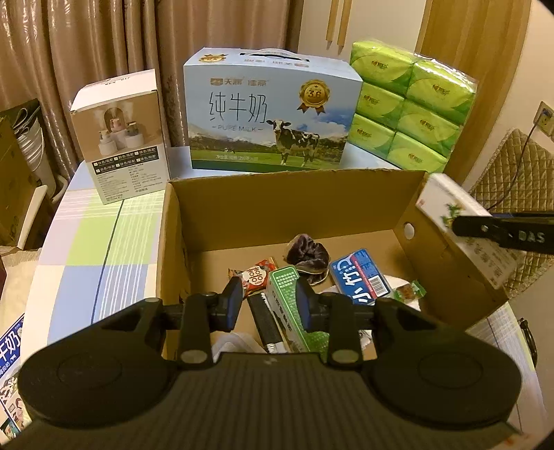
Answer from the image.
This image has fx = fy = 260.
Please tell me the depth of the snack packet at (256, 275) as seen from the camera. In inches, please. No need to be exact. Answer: 12in
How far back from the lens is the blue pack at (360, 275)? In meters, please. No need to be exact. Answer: 0.28m
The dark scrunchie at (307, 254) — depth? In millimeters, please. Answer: 322mm
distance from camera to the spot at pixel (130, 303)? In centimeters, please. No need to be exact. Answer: 28cm
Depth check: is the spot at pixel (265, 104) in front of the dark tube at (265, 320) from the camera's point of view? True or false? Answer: false
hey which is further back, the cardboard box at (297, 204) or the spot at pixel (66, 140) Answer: the spot at pixel (66, 140)
